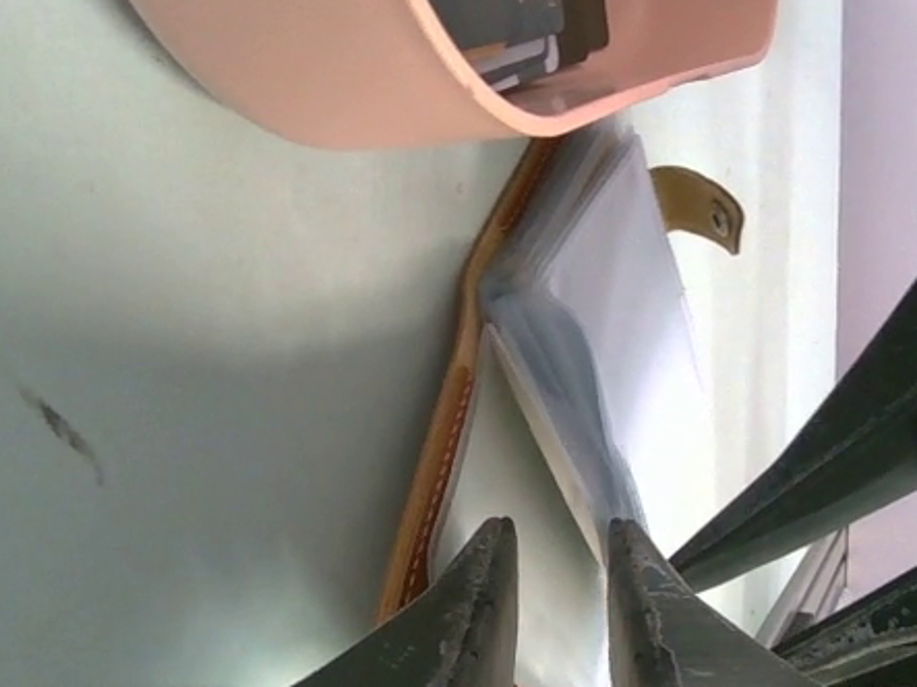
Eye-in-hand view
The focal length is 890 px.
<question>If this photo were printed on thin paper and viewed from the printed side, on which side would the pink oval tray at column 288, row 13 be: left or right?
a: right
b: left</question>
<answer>b</answer>
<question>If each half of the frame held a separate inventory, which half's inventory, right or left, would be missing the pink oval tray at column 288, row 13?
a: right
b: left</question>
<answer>a</answer>
